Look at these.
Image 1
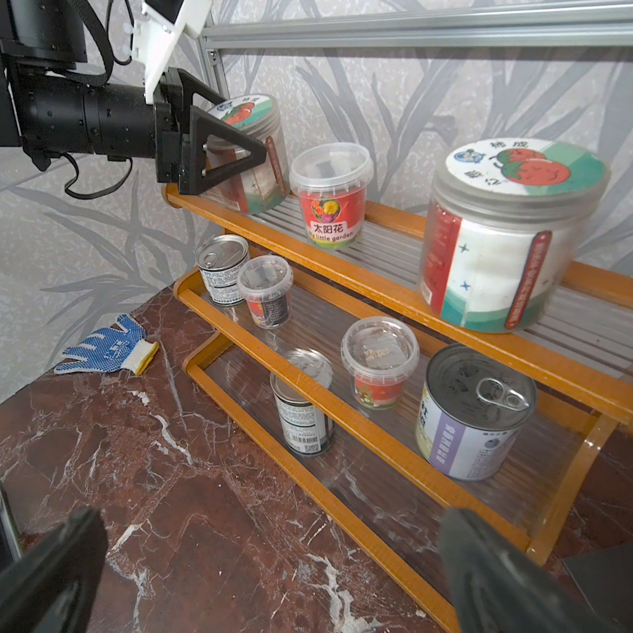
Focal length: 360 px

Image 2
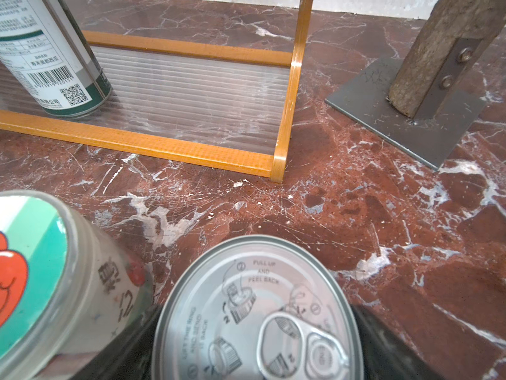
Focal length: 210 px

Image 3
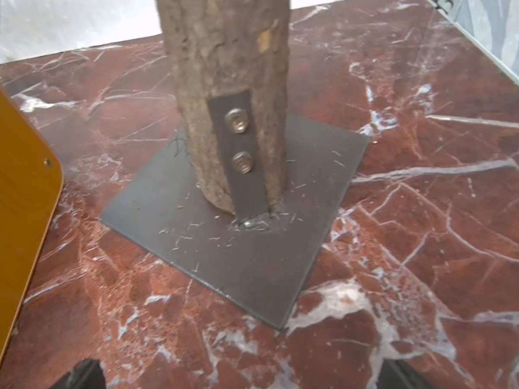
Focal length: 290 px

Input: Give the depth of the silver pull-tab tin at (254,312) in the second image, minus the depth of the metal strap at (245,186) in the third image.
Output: -8.0 cm.
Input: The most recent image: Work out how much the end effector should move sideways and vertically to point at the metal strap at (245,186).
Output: 0.1 cm to the right, 2.3 cm up.
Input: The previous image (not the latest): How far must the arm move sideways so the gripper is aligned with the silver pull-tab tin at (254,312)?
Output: 0.1 cm to the left.
